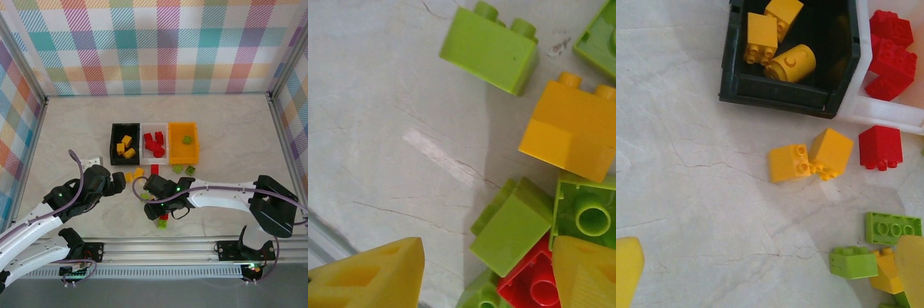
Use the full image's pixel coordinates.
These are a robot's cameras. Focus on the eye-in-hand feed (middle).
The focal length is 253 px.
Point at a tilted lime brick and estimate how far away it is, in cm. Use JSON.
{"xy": [509, 233], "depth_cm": 9.9}
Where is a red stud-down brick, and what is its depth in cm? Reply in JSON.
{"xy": [528, 282], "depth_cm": 11.4}
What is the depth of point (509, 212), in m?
0.098
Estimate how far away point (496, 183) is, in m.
0.130
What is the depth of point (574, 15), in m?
0.108
